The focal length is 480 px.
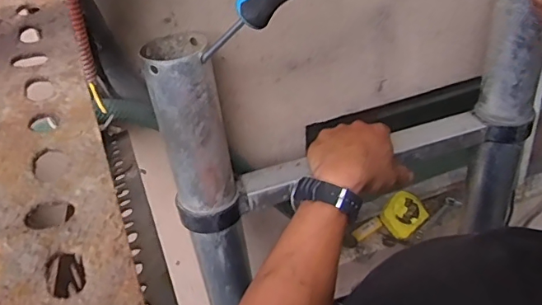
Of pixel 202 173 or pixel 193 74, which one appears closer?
pixel 193 74

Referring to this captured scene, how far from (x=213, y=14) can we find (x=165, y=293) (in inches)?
12.62

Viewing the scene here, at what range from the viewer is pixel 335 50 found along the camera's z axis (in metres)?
0.544

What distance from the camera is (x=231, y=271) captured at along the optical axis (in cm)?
57.4

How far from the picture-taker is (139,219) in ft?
0.929

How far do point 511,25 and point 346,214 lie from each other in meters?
0.281

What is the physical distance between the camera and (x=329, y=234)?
473mm

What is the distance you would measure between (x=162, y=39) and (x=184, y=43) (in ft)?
0.068

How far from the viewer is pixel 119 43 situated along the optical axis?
439 millimetres

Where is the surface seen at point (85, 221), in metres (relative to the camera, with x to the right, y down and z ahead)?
(-0.047, 0.017, 0.121)

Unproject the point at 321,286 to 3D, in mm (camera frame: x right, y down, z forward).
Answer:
(48, 127, 451)

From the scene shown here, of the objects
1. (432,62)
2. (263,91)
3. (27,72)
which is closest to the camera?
(27,72)

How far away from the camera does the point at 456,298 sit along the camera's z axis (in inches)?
9.12

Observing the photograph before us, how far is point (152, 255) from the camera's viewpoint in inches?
9.45

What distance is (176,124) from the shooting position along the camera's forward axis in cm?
44.9

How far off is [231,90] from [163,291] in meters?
0.348

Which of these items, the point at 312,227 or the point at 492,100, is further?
the point at 492,100

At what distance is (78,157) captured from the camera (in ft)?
0.449

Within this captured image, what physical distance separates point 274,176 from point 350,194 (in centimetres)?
10.5

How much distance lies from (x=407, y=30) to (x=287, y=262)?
0.307 metres

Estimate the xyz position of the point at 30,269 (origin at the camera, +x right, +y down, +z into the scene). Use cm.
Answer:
(-5.6, 2.7, 11.0)

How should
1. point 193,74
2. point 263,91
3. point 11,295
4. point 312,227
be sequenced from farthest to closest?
point 263,91, point 312,227, point 193,74, point 11,295

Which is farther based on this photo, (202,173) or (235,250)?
(235,250)
